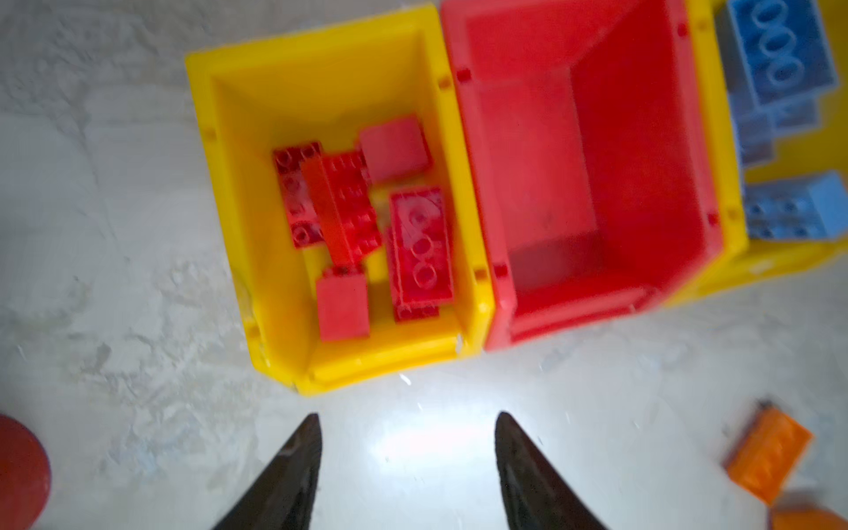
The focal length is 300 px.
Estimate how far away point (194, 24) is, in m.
0.21
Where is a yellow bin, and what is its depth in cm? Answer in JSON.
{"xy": [304, 87], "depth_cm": 15.9}
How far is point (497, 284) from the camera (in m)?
0.14
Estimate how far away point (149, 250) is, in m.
0.21
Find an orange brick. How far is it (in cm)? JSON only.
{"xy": [755, 464], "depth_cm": 23.2}
